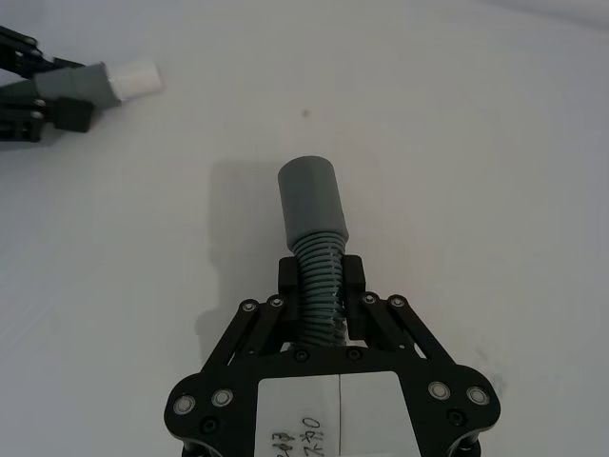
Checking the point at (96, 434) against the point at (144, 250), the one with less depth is the point at (96, 434).
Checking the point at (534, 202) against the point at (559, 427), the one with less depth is the point at (559, 427).
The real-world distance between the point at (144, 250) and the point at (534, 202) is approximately 0.186 m.
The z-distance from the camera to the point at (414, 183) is 0.184 m.
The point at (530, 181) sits 0.186 m from the camera.
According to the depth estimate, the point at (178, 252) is 0.167 m from the camera.
